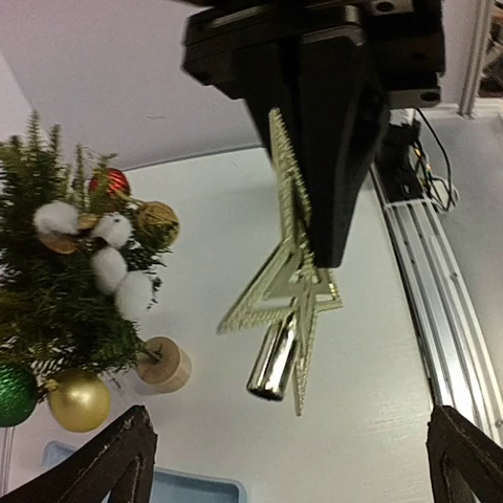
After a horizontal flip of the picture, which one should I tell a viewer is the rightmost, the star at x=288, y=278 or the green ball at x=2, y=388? The green ball.
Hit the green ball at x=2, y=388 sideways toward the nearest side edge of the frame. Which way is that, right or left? Left.
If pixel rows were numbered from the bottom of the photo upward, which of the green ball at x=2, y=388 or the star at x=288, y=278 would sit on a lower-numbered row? The green ball.
